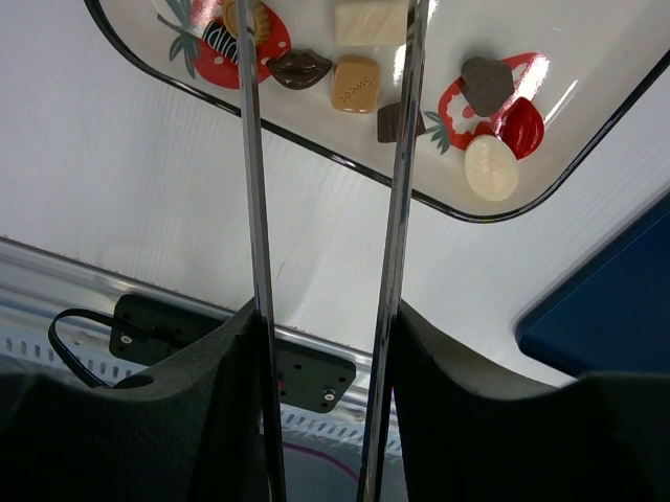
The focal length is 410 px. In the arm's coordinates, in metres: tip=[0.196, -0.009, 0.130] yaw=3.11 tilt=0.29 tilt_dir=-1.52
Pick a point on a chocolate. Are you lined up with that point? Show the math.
Chocolate: at (355, 84)
Where the gripper would land: (332, 173)
Error right in the image ~ 0.011 m
Error up in the image ~ 0.054 m
Image right, in the arm's axes = (cos(yaw), sin(yaw)) = (cos(3.11), sin(3.11)) = (-1.000, 0.032)
Image up, in the arm's axes = (-sin(yaw), cos(yaw)) = (-0.032, -1.000)
Move = error right * image right + error up * image up = 0.011 * (-1.000, 0.032) + 0.054 * (-0.032, -1.000) = (-0.013, -0.054) m
Goal = tip + move = (0.196, -0.009) + (-0.013, -0.054) = (0.183, -0.063) m
Distance to move = sqrt((-0.013)**2 + (-0.054)**2) = 0.056 m
Lined up (within 0.02 m)? 0.056 >= 0.02, so no
